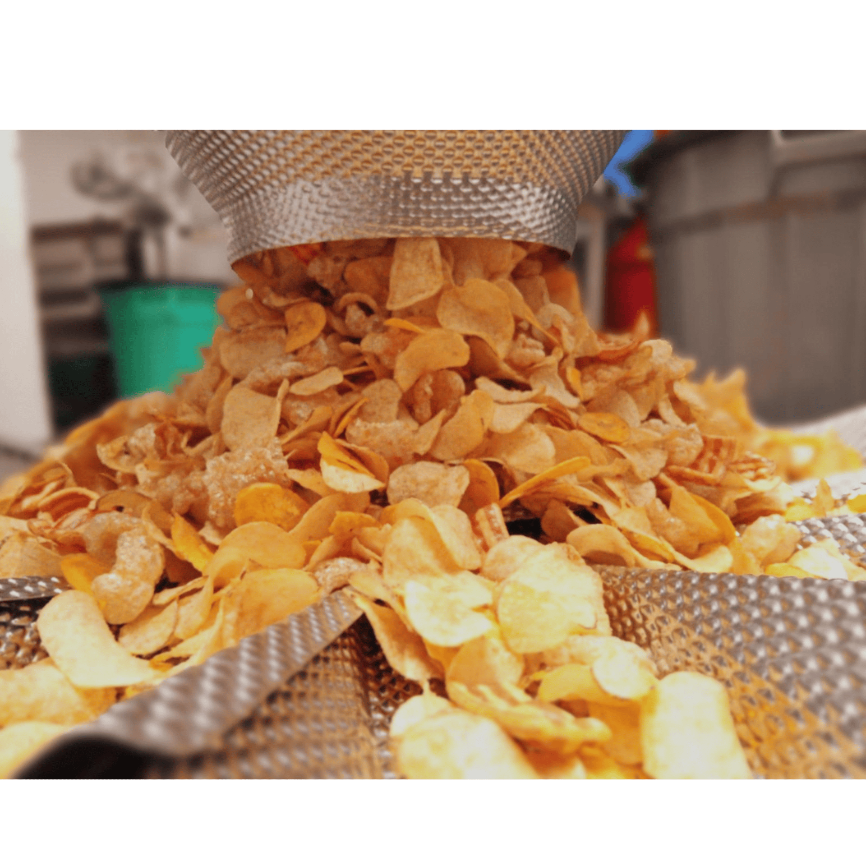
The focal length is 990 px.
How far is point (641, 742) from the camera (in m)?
1.190
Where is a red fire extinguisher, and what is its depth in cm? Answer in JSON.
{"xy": [630, 281], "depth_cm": 290.8}
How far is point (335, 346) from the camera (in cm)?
164.5
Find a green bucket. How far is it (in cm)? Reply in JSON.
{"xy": [158, 333], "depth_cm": 234.3}
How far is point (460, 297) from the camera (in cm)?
158.8
